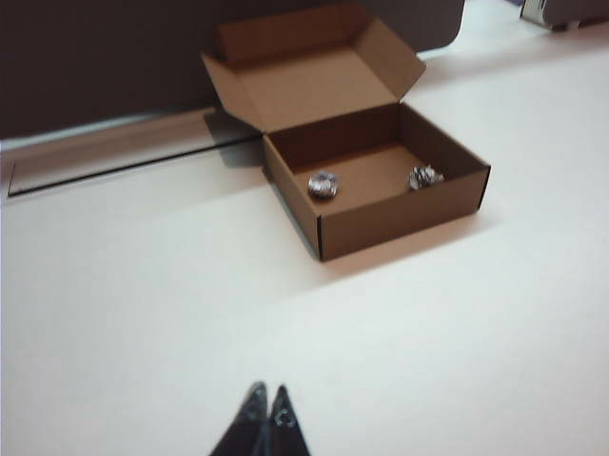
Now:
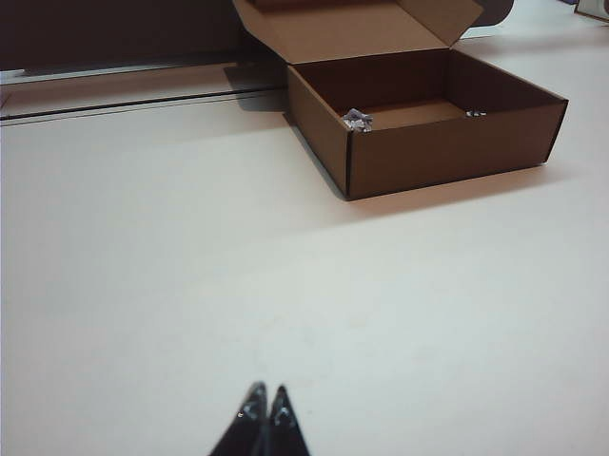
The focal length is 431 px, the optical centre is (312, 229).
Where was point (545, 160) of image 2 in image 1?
[478, 208]
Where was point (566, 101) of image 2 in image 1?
[489, 167]
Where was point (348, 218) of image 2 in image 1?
[323, 280]
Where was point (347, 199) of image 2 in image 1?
[321, 260]
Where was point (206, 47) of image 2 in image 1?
[185, 98]
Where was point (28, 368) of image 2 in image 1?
[98, 439]
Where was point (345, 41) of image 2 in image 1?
[310, 100]
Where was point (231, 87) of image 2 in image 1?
[213, 141]
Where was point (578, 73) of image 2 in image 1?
[517, 100]
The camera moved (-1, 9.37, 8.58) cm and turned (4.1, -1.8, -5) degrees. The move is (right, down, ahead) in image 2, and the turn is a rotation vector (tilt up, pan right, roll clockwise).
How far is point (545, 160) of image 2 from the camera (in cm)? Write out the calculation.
In image 1: (478, 208)
Lens distortion: small
With the camera's turn undone = (478, 208) rotated by (-4.1, 1.8, 5) degrees = (494, 254)
Disparity in y = 254 - 160 = 94 px
Pixels from centre = 254 - 229 = 25 px
Depth = (focal length * move down - pixels from centre * move ahead) / disparity = (431 * 9.37 - 25 * 8.58) / 94 = (4038.47 - 214.5) / 94 = 3823.97 / 94 = 40.7 cm
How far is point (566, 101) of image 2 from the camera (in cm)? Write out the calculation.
In image 1: (489, 167)
Lens distortion: small
With the camera's turn undone = (489, 167) rotated by (-4.1, 1.8, 5) degrees = (507, 214)
Disparity in y = 214 - 101 = 113 px
Pixels from centre = 214 - 229 = -15 px
Depth = (focal length * move down - pixels from centre * move ahead) / disparity = (431 * 9.37 - (-15) * 8.58) / 113 = (4038.47 - (-128.7)) / 113 = 4167.17 / 113 = 36.9 cm
